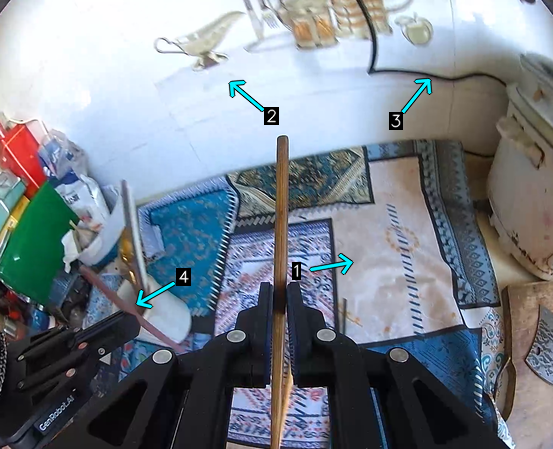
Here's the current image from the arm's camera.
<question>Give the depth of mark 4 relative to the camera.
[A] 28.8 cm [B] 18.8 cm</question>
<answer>A</answer>
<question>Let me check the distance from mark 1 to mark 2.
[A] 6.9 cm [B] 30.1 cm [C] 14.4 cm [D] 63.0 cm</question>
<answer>B</answer>
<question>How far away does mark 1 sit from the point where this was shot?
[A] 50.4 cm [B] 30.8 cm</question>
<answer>B</answer>
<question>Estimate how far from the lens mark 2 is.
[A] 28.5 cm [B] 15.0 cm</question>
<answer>A</answer>
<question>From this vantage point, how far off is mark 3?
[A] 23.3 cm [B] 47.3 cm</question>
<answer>A</answer>
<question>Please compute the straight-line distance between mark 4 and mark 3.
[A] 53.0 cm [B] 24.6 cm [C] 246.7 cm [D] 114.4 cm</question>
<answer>A</answer>
